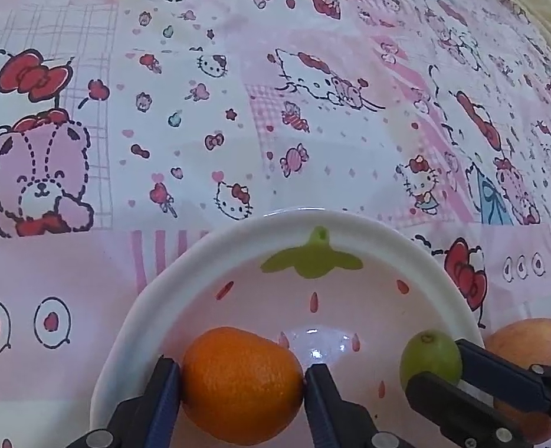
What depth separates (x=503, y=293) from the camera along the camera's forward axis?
0.696 feet

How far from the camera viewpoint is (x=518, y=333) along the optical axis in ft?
0.560

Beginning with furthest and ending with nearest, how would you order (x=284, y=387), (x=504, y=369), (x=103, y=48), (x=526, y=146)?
(x=526, y=146)
(x=103, y=48)
(x=504, y=369)
(x=284, y=387)

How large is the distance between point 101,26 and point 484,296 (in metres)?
0.280

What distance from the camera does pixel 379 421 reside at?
15.7cm

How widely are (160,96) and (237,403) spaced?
140 mm

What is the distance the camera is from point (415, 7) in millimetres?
322

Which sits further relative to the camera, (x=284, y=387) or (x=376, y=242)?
(x=376, y=242)

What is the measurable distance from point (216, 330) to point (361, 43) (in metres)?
0.241

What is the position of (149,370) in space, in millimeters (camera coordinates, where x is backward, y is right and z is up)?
(-112, -43, -50)

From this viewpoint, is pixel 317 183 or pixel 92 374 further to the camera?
pixel 317 183

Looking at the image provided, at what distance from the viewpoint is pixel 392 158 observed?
0.677 ft

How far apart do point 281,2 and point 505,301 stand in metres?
0.266

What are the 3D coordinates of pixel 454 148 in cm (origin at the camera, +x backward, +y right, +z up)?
(-22.6, 12.3, 5.5)

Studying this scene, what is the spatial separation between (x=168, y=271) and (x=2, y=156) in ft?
0.273

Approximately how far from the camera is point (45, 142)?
0.406ft

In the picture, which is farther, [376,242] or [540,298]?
[540,298]

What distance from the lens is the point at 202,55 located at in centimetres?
18.6

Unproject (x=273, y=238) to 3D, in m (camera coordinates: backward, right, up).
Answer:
(-0.149, -0.001, -0.006)

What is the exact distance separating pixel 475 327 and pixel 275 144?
144mm

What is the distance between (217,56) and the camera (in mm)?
190

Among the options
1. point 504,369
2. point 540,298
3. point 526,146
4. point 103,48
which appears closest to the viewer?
point 504,369

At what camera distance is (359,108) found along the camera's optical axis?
21.9cm
